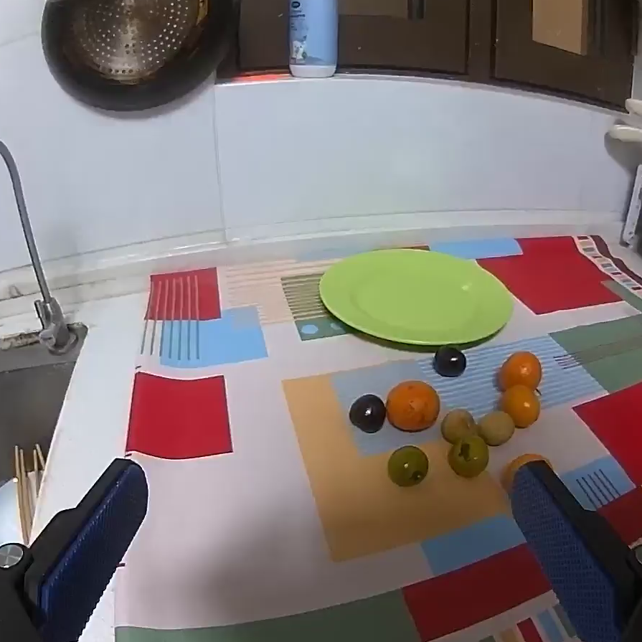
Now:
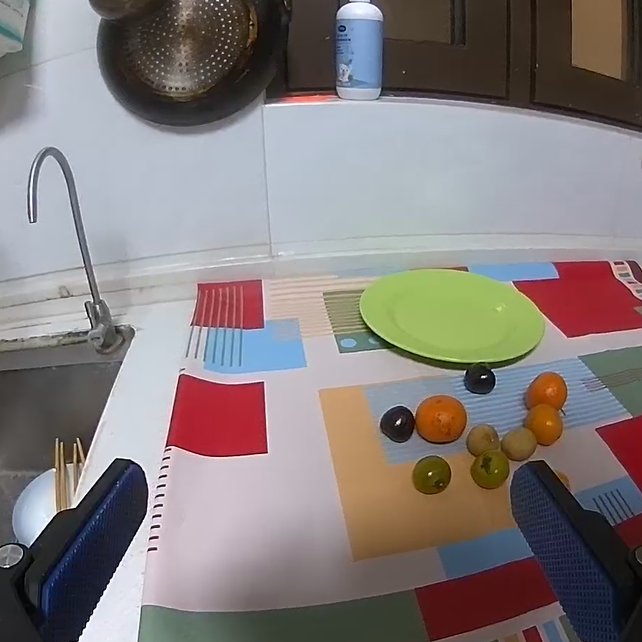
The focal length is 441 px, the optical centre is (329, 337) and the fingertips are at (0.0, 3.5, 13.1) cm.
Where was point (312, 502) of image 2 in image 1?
[284, 502]
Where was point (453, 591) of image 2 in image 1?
[441, 588]
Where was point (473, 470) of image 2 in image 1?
[450, 459]
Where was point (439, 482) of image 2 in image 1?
[417, 473]
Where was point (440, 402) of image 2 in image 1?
[412, 388]
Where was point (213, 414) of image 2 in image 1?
[173, 412]
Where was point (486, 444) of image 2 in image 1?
[463, 430]
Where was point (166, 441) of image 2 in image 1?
[126, 445]
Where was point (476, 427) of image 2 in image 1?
[451, 413]
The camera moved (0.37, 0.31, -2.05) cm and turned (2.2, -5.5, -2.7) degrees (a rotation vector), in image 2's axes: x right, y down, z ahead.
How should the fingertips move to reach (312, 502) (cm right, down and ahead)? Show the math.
In image 1: (284, 502)
Lens distortion: small
With the camera's turn undone = (284, 502) rotated by (-2.2, 5.5, 2.7) degrees = (318, 519)
Disparity in y = 519 − 502 = 17 px
Pixels from centre = 519 − 337 = 182 px
Depth = (focal length × move down − pixels from centre × move ahead) ÷ disparity = (441 × 0.31 − 182 × (-2.05)) ÷ 17 = (136.71 − (-373.1)) ÷ 17 = 509.81 ÷ 17 = 30.0 cm
Right of the camera ≈ -1.2 cm
Down from the camera ≈ 11.8 cm
Offset = (right, down, depth) − fingertips = (-1.2, 11.8, 30.0) − (0.0, 3.5, 13.1) = (-1.2, 8.3, 16.9) cm
Is that point where the fingertips would close? no
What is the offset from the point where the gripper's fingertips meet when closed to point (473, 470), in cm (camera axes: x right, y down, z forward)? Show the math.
In image 1: (450, 459)
Lens distortion: too large to triangulate
Depth ≈ 30.4 cm
Right of the camera ≈ 10.7 cm
Down from the camera ≈ 9.9 cm
Offset = (right, down, depth) − fingertips = (10.7, 9.9, 30.4) − (0.0, 3.5, 13.1) = (10.7, 6.4, 17.3) cm
Is that point where the fingertips would close? no
